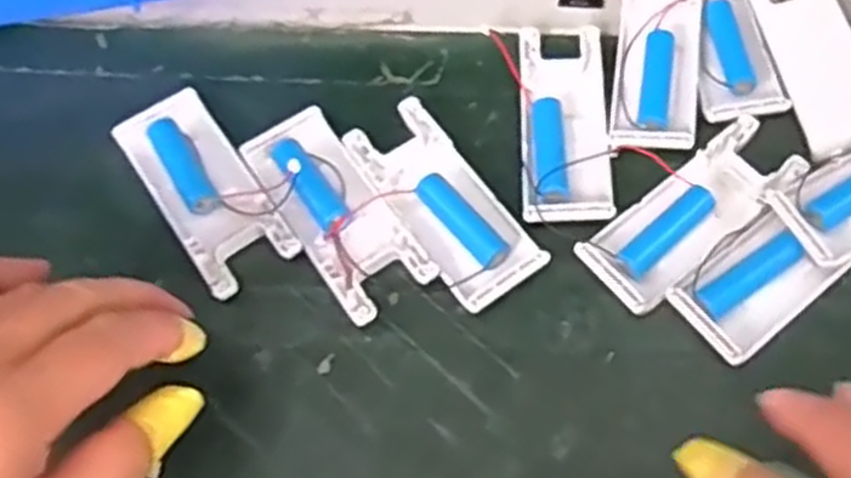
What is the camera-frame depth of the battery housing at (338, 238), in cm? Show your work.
Edge pixels: (252, 138), (376, 317)
Real size across the line of sight ≈ 9.3 cm
Apparent size = √((376 − 252)² + (317 − 138)²) = 218 px
Focal length ≈ 900 px
Depth = focal length × real size / apparent size = 900 × 9.3 / 218 = 38.4 cm
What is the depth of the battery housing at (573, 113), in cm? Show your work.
Edge pixels: (578, 28), (584, 221)
Real size across the line of sight ≈ 8.9 cm
Apparent size = √((584 − 578)² + (221 − 28)²) = 193 px
Depth = focal length × real size / apparent size = 900 × 8.9 / 193 = 41.5 cm
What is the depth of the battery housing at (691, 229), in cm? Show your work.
Edge pixels: (593, 272), (759, 122)
Real size across the line of sight ≈ 9.6 cm
Apparent size = √((759 − 593)² + (272 − 122)²) = 224 px
Depth = focal length × real size / apparent size = 900 × 9.6 / 224 = 38.6 cm
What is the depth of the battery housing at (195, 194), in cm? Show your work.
Edge pixels: (129, 117), (239, 290)
Real size across the line of sight ≈ 9.0 cm
Apparent size = √((239 − 129)² + (290 − 117)²) = 205 px
Depth = focal length × real size / apparent size = 900 × 9.0 / 205 = 39.5 cm
